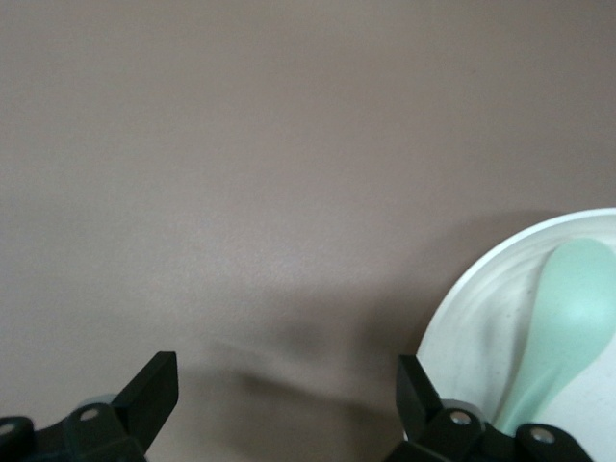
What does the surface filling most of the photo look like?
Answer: Plain and greyish-beige
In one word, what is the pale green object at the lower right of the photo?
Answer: Spoon
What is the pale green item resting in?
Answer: A white dish
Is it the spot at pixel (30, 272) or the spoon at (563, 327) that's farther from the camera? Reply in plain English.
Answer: The spot at pixel (30, 272) is the more distant one.
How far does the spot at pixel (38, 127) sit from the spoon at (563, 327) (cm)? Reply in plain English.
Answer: I'd say 31.4 centimetres.
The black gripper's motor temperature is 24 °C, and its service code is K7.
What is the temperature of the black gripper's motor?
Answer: 24 °C
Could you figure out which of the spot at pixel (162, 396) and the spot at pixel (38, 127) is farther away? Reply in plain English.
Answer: The spot at pixel (38, 127) is the more distant one.
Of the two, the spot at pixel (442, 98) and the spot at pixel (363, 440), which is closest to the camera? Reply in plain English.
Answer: The spot at pixel (363, 440), I think.
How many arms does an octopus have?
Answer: Eight
